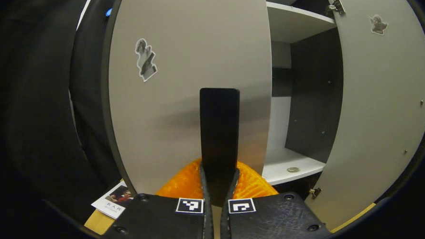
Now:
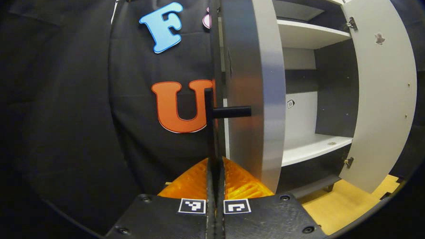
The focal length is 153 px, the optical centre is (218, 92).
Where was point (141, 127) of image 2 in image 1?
[98, 122]
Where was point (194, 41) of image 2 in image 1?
hidden
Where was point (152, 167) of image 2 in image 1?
[110, 163]
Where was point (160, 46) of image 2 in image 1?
hidden
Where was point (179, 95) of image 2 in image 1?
hidden
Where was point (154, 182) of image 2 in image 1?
[113, 178]
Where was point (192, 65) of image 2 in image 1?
hidden
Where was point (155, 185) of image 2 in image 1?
[114, 181]
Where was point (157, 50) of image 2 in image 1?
hidden
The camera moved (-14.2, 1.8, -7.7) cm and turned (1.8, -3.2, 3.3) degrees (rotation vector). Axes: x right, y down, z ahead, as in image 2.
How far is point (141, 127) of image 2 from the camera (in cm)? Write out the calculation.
Match in image 1: (98, 122)
Lens distortion: too large to triangulate
Estimated depth ~ 60.8 cm
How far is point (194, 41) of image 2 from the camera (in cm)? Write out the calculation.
Match in image 1: hidden, so can't triangulate
Estimated depth ~ 67.0 cm
